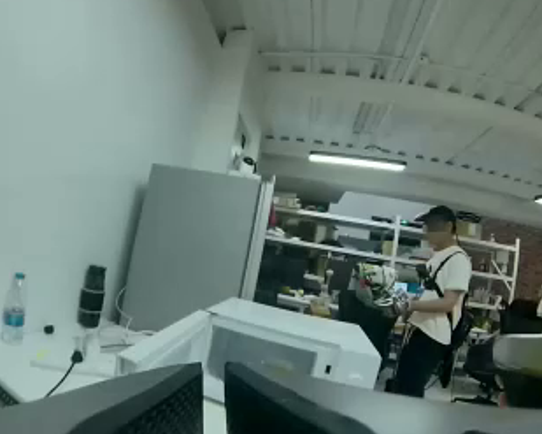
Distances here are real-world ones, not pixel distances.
distance pixel (34, 383) to pixel (306, 130): 3.92 m.
pixel (60, 23)–pixel (162, 241) distance: 0.91 m.
pixel (453, 164) vs pixel (144, 180) closest: Pixel (144, 180).
estimated depth of pixel (162, 241): 1.06 m.
d(pixel (453, 164), pixel (144, 180)): 4.37 m.
estimated depth of pixel (60, 23): 0.59 m.
